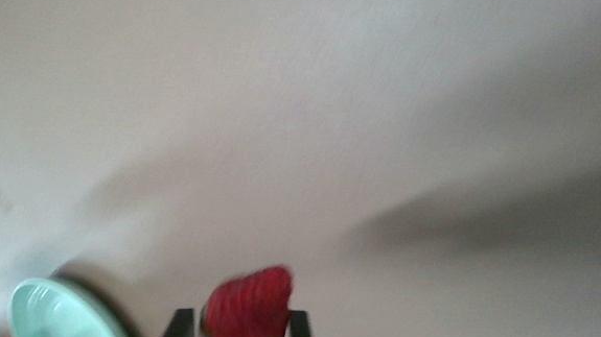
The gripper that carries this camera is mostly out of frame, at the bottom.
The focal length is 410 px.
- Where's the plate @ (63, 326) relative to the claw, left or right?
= left
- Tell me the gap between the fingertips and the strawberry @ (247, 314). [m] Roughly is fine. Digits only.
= 0.03
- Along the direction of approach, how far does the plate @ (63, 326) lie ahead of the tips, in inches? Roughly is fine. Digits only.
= 12
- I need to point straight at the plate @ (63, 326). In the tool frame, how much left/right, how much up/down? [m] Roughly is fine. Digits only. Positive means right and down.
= [-0.23, 0.14]
